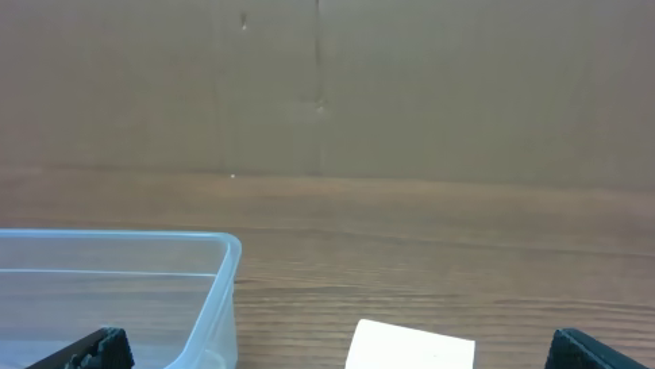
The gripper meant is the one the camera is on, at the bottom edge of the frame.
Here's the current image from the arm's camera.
Would you need to slide right to line up with the container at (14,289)?
a: Yes
b: No

b

Find the distance between the container and the camera.
a: 163 cm
b: 61 cm
c: 37 cm
d: 99 cm

c

